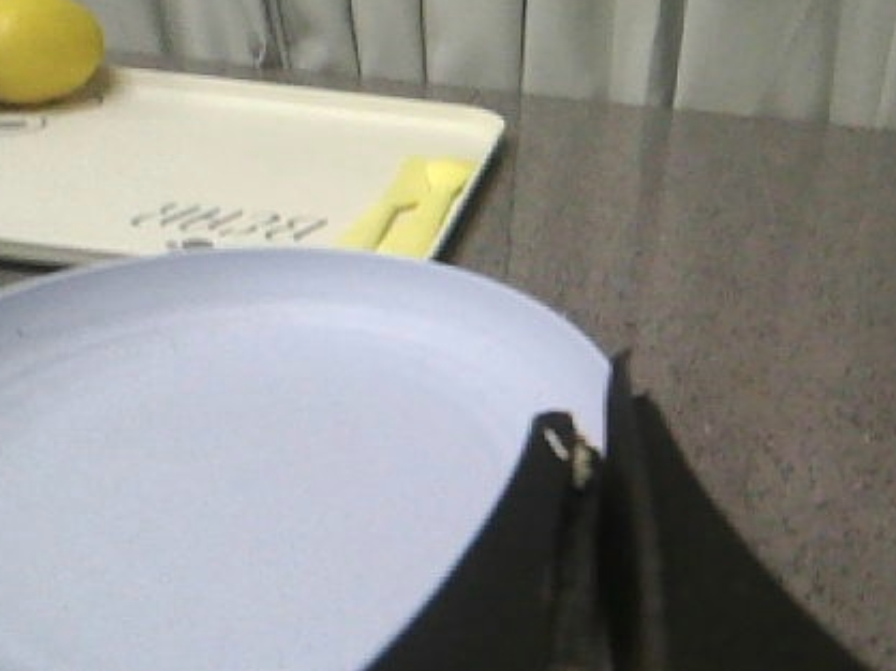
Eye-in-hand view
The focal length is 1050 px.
Prompt: how far forward must the claw go to be level with the plate at (196, 474)
(A) 5 cm
(B) 31 cm
(C) 17 cm
(D) 9 cm
Response: (C)

Prompt: In the left-right direction, how far is the plate at (196, 474) from the fingers?
(A) left: 12 cm
(B) right: 12 cm
Response: (A)

